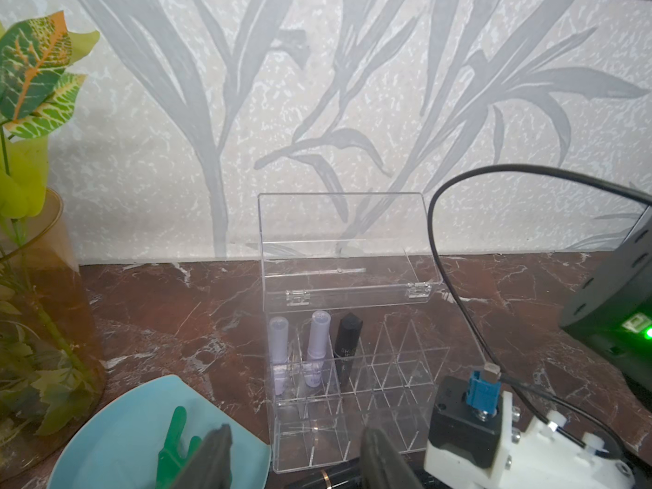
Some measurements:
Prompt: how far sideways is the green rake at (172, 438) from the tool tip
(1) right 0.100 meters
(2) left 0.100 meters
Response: (2)

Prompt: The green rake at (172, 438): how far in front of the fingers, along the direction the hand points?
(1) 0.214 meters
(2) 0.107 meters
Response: (2)

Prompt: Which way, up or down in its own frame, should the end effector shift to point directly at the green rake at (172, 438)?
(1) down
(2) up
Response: (1)

